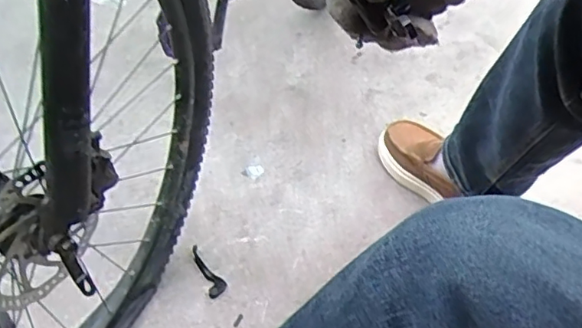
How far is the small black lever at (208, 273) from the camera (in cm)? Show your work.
Endpoints: (195, 245), (217, 297)
Actual size ~ 8.5 cm
Size in pixels = sqrt((217 - 195)**2 + (297 - 245)**2) = 56 px
Focal length ~ 580 px
Depth = focal length * actual size / size in pixels = 580 * 8.5 / 56 = 88.0 cm
